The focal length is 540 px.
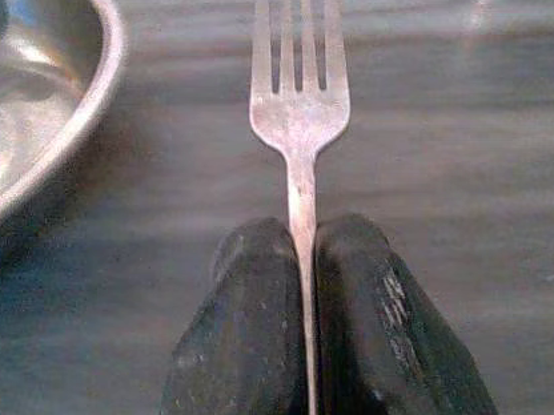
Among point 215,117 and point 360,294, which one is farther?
point 215,117

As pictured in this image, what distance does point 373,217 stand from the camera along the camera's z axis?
0.13 metres

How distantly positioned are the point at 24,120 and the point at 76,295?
69 mm

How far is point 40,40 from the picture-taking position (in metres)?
0.17

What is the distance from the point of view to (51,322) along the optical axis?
115 mm

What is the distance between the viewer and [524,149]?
141 millimetres

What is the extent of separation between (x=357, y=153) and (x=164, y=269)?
5.7cm

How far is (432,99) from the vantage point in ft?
0.51

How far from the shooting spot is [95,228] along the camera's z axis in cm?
13.3

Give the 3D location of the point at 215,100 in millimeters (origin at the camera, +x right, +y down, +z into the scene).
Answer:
(-19, -32, 161)

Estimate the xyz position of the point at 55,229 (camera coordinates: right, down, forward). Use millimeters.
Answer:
(-56, 5, 133)

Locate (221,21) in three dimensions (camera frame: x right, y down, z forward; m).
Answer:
(-0.021, -0.069, 0.199)

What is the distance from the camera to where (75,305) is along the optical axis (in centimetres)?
11.8

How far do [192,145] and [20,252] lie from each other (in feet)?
0.17

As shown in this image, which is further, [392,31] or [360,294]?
[392,31]

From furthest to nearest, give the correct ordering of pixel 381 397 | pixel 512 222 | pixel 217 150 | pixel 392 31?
pixel 392 31 → pixel 217 150 → pixel 512 222 → pixel 381 397

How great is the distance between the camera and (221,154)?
14.4 centimetres

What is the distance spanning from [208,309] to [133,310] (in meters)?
0.05

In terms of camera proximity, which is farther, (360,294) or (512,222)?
(512,222)

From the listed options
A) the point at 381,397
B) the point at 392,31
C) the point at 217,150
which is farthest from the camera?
the point at 392,31

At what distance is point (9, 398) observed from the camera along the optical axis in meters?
0.10

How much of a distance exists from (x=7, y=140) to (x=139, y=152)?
0.04 metres

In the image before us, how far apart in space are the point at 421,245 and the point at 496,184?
2.8 cm
